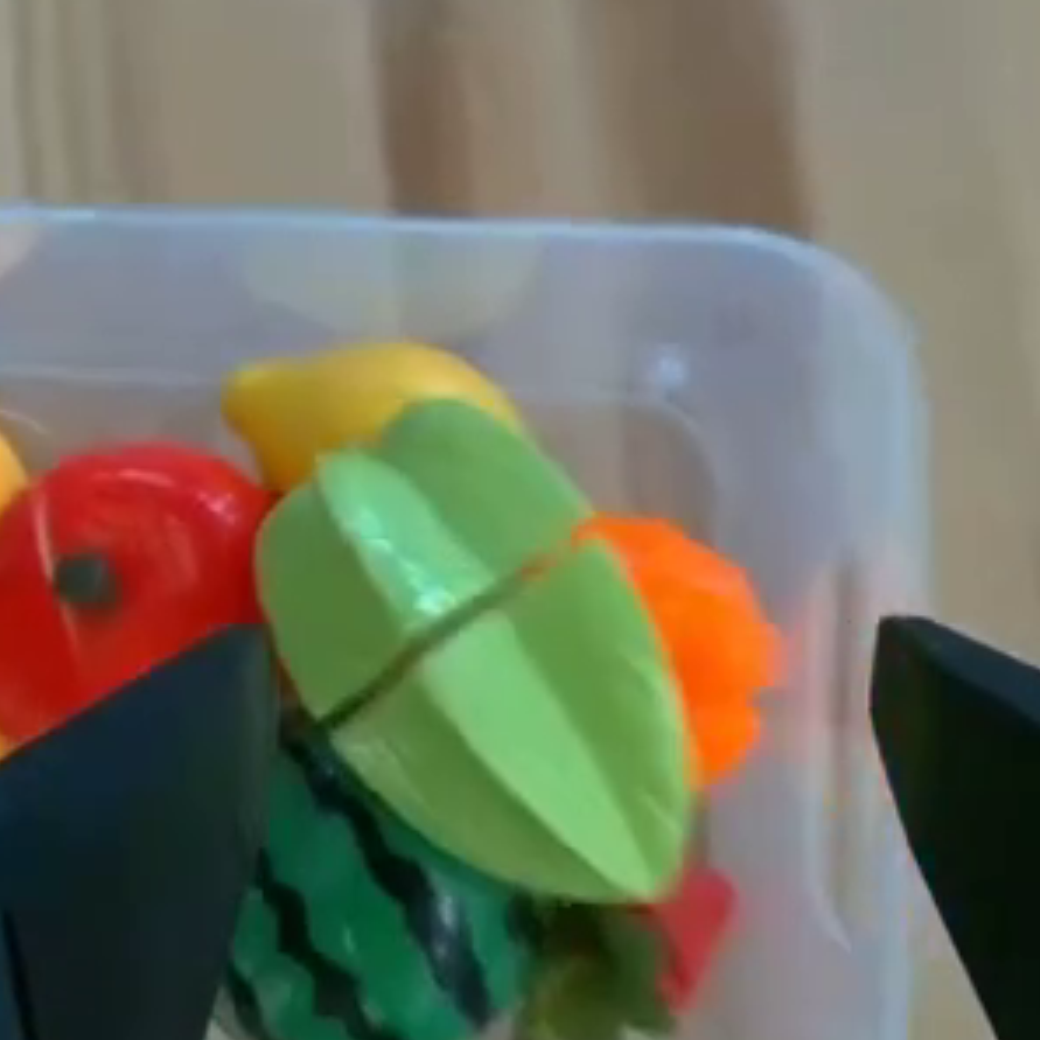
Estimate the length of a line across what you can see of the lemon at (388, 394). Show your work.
Physical size ~ 4.2 cm
Edges: (237, 435), (473, 372)
Size in pixels = sqrt((473 - 237)**2 + (435 - 372)**2) = 244 px
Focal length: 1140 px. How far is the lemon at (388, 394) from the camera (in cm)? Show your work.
Distance from the camera = focal length * physical size / size in pixels = 1140 * 4.2 / 244 = 19.6 cm
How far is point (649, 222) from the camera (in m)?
0.237
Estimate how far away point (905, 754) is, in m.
0.100
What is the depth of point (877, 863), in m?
0.225
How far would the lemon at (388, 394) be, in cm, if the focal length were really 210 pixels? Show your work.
Distance from the camera = focal length * physical size / size in pixels = 210 * 4.2 / 244 = 3.6 cm
